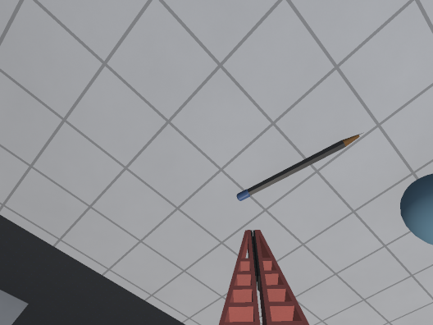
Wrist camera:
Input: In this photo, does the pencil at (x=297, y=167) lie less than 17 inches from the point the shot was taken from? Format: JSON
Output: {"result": true}
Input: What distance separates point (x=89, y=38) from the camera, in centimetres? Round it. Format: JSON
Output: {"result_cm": 18}
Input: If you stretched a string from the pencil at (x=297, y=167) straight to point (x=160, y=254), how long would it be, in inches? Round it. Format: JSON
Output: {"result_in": 6}
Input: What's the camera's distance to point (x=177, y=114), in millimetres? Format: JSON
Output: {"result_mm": 192}
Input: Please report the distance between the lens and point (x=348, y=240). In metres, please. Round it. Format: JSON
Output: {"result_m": 0.23}
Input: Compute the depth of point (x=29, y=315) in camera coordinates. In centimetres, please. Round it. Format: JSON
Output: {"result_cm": 179}
